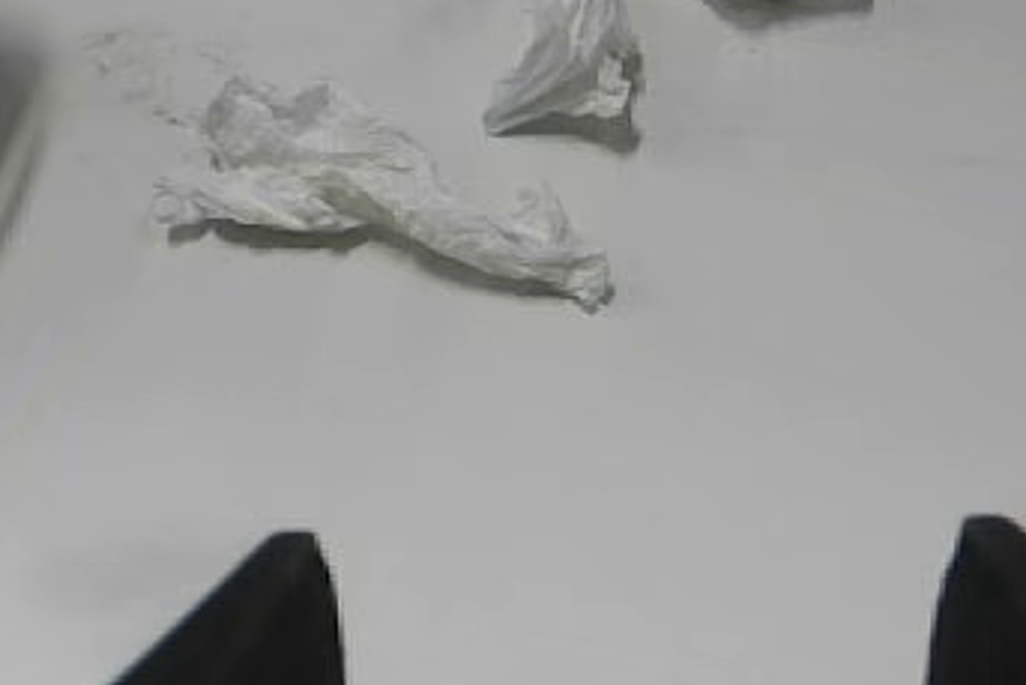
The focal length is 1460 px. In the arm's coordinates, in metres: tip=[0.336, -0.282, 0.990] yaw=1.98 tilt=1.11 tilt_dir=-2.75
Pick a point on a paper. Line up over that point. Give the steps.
Paper: at (578, 61)
Going straight down, the gripper lands: below the image
Error right in the image ≈ -0.009 m
Error up in the image ≈ 0.293 m
Image right, in the arm's axes = (cos(yaw), sin(yaw)) = (cos(1.98), sin(1.98)) = (-0.398, 0.917)
Image up, in the arm's axes = (-sin(yaw), cos(yaw)) = (-0.917, -0.398)
Move = error right × image right + error up × image up = -0.009 × (-0.398, 0.917) + 0.293 × (-0.917, -0.398) = (-0.265, -0.125) m
Goal = tip + move = (0.336, -0.282) + (-0.265, -0.125) = (0.071, -0.407) m
Distance to move = √((-0.265)² + (-0.125)²) = 0.293 m
Lined up to begin with (within 0.02 m)? 0.293 ≥ 0.02, so no
